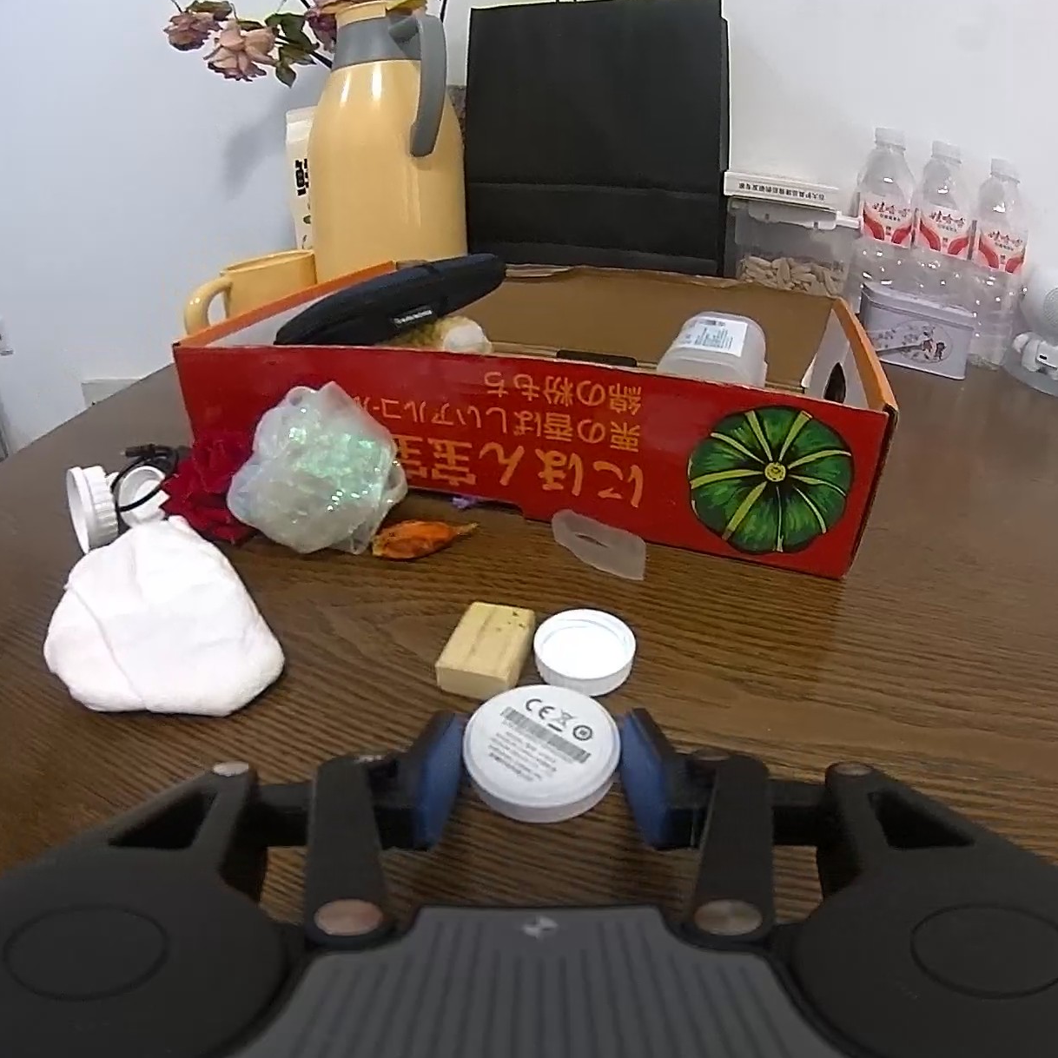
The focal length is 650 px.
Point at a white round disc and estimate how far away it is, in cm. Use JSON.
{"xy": [541, 763], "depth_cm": 15.7}
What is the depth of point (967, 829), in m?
0.066
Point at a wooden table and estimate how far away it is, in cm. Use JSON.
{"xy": [1019, 688], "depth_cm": 18.2}
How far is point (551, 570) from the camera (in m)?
0.238
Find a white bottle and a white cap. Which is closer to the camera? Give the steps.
White bottle: at (719, 345), depth ≈ 25.4 cm
White cap: at (586, 651), depth ≈ 18.9 cm
Comparison: 18.9 < 25.4
Closer to the camera: white cap
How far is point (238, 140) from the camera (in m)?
0.699
